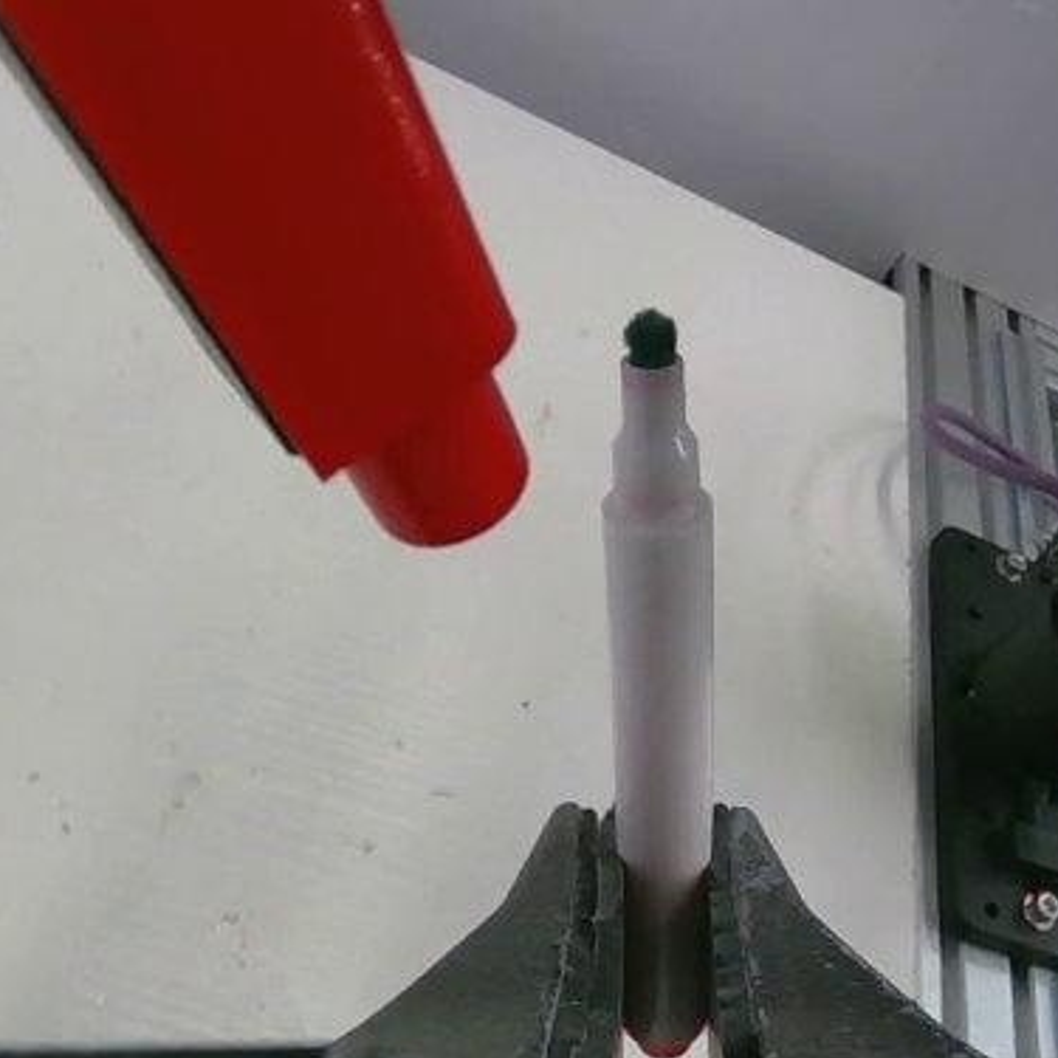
Prompt: Planning a pinch grasp: is the small red cap at pixel (x=444, y=481) narrower than the 3 cm finger gap? True or false?
Response: True

